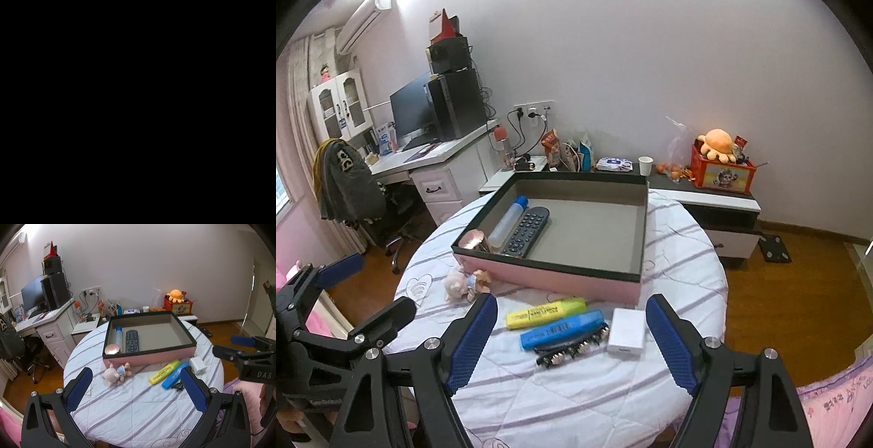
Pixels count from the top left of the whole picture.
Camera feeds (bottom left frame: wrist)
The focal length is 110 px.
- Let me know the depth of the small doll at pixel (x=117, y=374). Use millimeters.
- 250 millimeters
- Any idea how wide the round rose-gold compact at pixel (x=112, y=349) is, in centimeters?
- 4.4 centimeters
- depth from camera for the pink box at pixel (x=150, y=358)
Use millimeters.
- 291 millimeters
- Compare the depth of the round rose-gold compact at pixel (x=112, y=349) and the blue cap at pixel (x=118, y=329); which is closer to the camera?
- the round rose-gold compact
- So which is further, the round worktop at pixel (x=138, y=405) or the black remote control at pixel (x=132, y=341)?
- the black remote control
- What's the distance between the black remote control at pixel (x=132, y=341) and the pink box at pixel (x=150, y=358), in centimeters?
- 10.2 centimeters
